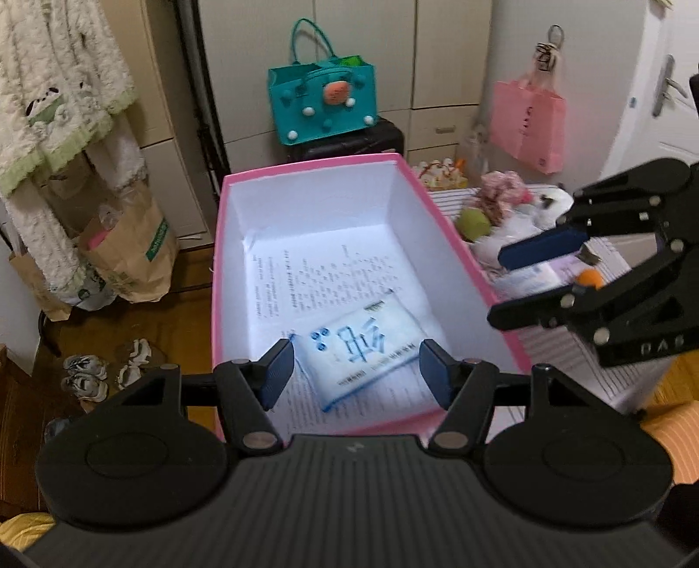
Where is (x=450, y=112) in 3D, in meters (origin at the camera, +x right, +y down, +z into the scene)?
(0.390, -0.628, 1.155)

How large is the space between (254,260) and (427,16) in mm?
1015

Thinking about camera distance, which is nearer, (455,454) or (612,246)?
(455,454)

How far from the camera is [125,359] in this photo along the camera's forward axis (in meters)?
0.91

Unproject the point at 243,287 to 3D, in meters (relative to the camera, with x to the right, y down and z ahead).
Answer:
(-0.117, 0.020, 0.339)

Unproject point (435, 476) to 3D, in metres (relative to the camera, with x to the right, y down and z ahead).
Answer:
(0.014, 0.035, 0.046)

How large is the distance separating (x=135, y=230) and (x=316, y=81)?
67.7 centimetres

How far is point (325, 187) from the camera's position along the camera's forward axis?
1.202 ft

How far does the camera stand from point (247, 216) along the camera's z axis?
0.37 m

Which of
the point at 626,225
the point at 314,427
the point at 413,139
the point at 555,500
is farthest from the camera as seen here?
the point at 413,139

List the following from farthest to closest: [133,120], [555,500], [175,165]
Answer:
1. [175,165]
2. [133,120]
3. [555,500]

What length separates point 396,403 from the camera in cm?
26.8

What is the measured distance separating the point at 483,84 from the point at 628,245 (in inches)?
36.08

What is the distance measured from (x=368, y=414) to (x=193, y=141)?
3.903ft

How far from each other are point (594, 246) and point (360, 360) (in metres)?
0.41

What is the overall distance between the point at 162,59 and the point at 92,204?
56.6 centimetres

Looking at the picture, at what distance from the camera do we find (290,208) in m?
0.38

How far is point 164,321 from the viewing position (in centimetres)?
107.3

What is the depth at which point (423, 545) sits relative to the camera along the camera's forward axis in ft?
0.10

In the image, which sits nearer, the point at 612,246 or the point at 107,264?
the point at 612,246

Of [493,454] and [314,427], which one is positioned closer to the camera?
[493,454]

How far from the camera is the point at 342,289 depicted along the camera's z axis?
355 millimetres

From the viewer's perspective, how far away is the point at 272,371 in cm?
11.5
